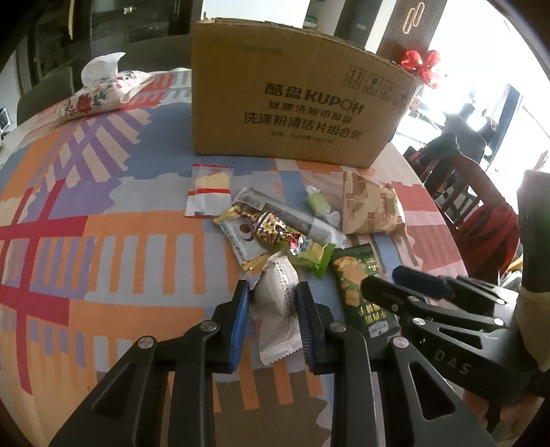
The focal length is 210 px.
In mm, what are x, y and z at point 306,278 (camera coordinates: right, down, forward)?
(27, 35, 164)

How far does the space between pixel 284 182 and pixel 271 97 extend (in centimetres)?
8.9

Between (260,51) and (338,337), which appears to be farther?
(260,51)

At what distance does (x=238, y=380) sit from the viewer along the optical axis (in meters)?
0.116

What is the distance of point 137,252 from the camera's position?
0.483 ft

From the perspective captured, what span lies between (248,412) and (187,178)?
211mm

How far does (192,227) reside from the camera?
0.169 metres

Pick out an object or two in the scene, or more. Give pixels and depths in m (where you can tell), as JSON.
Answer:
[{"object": "light green packet", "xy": [313, 256], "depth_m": 0.160}, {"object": "clear red-striped packet", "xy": [206, 189]}, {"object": "floral tissue pack", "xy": [103, 89]}, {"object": "cardboard box", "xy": [292, 100], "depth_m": 0.168}, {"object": "white packet", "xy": [275, 309], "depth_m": 0.111}, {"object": "gold candy", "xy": [268, 227], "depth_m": 0.159}]

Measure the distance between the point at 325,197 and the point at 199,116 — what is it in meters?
0.153

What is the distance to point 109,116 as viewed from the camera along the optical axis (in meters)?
0.247

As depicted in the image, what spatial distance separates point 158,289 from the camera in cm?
13.7

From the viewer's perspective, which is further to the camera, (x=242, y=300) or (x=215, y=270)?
(x=215, y=270)

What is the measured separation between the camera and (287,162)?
23.6 centimetres

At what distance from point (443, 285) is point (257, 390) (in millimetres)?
154

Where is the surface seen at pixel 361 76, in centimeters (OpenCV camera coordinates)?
(8.2, -14.5, 14.2)

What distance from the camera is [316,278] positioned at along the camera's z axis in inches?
6.52

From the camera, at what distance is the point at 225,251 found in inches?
6.46

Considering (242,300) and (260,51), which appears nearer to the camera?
(242,300)
